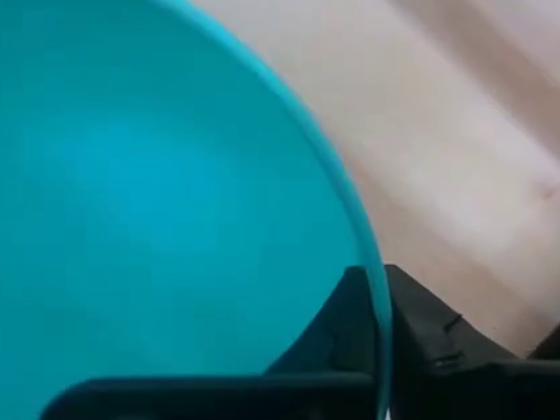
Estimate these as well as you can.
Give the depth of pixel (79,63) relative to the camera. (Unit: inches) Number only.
4.3
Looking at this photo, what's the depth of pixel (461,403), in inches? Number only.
1.9
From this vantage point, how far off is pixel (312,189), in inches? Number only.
4.1
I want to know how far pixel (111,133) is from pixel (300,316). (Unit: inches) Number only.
2.8
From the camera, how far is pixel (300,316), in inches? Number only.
4.7
